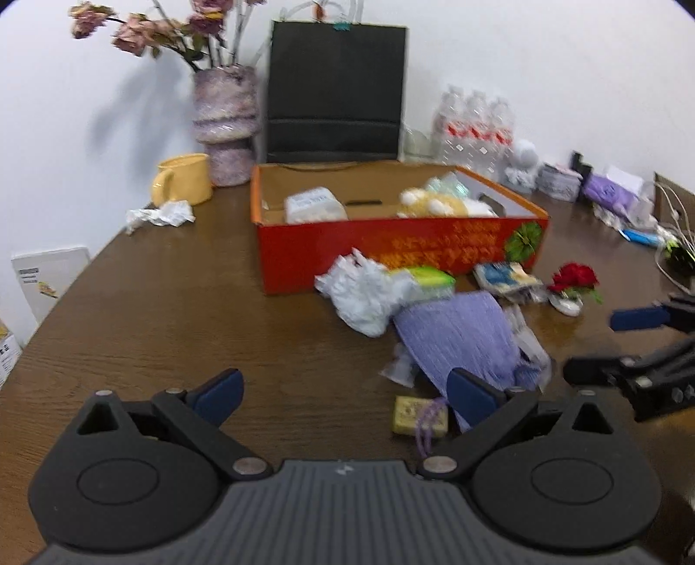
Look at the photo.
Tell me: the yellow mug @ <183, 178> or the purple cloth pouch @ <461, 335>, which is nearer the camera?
the purple cloth pouch
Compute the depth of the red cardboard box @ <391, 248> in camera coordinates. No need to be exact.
295 mm
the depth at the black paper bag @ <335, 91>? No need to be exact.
515 mm
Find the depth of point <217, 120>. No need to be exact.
505 mm
